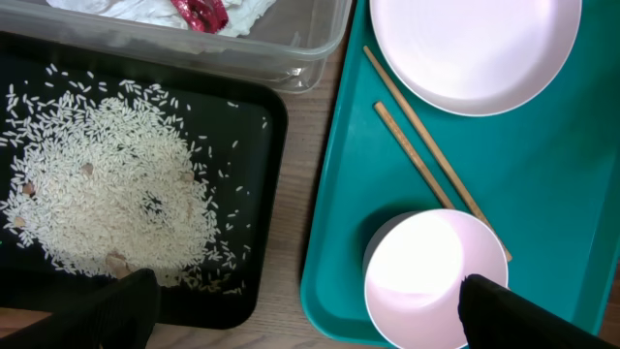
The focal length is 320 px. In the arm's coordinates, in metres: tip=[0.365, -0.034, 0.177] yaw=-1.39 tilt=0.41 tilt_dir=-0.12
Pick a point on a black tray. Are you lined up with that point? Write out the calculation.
Black tray: pixel (37, 289)
Where the gripper would land: (282, 199)
Error right in the image: about -0.196 m
Error up in the image: about -0.070 m
Image right, in the arm's axes = (cos(yaw), sin(yaw)) = (cos(-1.39), sin(-1.39)) = (0.180, -0.984)
Image up, in the arm's axes = (-sin(yaw), cos(yaw)) = (0.984, 0.180)
Move = error right * image right + error up * image up = -0.196 * (0.180, -0.984) + (-0.070) * (0.984, 0.180) = (-0.104, 0.180) m
New position = tip + move = (0.365, -0.034) + (-0.104, 0.180) = (0.261, 0.146) m
Length of the move = sqrt((-0.104)^2 + 0.180^2) = 0.208 m
Lined up (within 0.02 m)? 0.208 >= 0.02, so no
